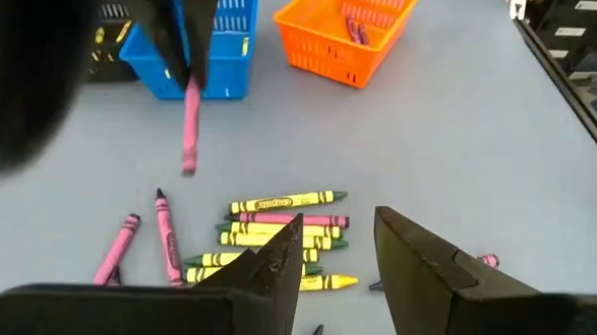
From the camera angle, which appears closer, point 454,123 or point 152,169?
point 152,169

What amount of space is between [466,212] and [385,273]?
197 millimetres

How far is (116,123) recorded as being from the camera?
0.307m

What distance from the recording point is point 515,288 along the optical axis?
0.056 metres

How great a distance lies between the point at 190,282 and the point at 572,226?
28.5 centimetres

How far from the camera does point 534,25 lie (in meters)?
0.542

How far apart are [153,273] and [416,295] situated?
0.199m

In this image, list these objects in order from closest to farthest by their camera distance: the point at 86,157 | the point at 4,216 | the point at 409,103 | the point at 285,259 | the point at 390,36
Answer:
the point at 285,259 < the point at 4,216 < the point at 86,157 < the point at 390,36 < the point at 409,103

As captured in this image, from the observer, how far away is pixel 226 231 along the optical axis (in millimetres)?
239

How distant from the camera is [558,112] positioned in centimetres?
33.0

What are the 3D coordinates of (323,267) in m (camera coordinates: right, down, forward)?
(0.017, 0.069, 0.226)

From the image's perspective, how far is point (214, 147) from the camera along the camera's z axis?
29.2 centimetres

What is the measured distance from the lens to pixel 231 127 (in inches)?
12.10

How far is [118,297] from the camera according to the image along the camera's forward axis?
35 millimetres

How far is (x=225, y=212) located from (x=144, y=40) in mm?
195

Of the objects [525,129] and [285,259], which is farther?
[525,129]

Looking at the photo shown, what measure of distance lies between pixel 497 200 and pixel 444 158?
0.053 metres

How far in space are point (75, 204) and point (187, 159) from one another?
0.122 metres

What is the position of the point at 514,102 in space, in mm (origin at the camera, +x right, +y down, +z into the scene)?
(224, -68, 338)

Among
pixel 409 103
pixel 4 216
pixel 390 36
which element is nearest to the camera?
pixel 4 216

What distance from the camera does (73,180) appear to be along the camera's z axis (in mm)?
267

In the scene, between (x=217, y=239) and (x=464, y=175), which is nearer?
(x=217, y=239)

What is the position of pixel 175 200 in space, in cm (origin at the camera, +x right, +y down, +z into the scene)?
(-9.6, 2.6, 25.8)
